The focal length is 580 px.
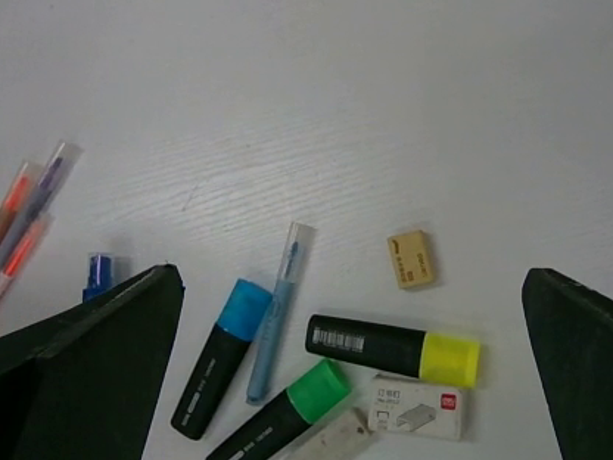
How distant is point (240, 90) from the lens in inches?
16.11

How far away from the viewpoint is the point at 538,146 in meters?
0.342

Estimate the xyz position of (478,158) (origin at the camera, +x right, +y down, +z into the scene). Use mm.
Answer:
(107, -44, 353)

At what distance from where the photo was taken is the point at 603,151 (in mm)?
330

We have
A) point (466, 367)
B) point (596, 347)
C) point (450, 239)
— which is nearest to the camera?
point (596, 347)

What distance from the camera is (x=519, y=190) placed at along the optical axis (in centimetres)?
34.3

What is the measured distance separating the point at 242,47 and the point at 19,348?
0.351 metres

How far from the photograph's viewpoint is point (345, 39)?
0.389 meters

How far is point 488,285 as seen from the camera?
1.124 feet

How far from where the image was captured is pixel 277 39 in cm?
40.5

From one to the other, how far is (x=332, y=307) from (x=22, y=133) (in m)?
0.283

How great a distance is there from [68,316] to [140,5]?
392 mm

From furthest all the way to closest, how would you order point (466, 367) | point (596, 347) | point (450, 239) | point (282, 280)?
point (282, 280), point (450, 239), point (466, 367), point (596, 347)

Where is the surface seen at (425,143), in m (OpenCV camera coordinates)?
(0.076, -0.055, 0.364)

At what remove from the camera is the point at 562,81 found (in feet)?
1.121

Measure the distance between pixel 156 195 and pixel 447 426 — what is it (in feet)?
0.812

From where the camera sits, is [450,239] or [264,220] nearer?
[450,239]

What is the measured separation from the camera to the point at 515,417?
330 millimetres

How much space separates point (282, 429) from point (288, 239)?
117 millimetres

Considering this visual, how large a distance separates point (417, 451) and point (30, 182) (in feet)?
1.120

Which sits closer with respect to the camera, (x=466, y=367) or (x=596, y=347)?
(x=596, y=347)

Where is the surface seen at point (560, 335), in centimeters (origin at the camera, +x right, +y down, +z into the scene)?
(5.4, 2.2, 12.0)
